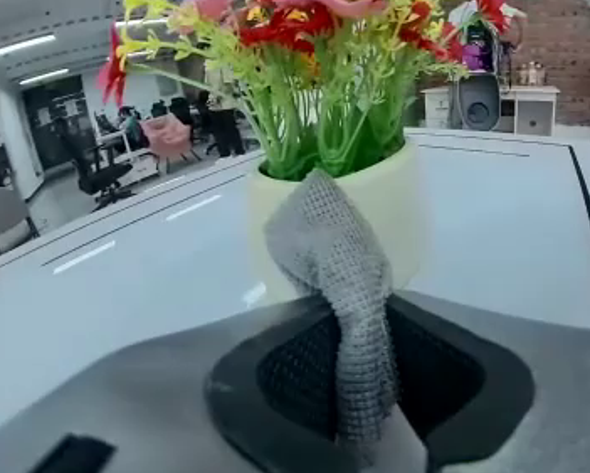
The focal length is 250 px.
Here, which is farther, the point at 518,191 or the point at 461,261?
the point at 518,191

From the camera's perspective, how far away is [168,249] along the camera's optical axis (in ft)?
0.86

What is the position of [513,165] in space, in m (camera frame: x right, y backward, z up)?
(0.280, -0.243, 0.078)

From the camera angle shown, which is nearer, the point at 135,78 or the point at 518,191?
the point at 518,191

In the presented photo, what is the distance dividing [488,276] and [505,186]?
15.1 centimetres

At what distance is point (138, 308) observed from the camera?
192 millimetres

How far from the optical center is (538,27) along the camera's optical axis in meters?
1.11

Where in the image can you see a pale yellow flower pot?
(395, 217)

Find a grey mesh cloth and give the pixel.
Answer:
(331, 243)

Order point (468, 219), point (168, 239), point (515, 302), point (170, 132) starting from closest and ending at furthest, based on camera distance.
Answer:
point (515, 302) < point (468, 219) < point (168, 239) < point (170, 132)

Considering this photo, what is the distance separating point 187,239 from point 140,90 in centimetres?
638.7

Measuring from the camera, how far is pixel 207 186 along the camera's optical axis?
16.28 inches

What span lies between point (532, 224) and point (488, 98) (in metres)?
1.89

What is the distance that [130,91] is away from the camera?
183.50 inches

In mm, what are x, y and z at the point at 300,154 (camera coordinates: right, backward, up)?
(2, -126, 41)

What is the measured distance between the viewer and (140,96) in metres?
4.87

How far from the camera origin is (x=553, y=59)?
117.7 centimetres

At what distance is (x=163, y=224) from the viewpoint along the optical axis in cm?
31.8

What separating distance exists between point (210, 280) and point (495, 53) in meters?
2.12
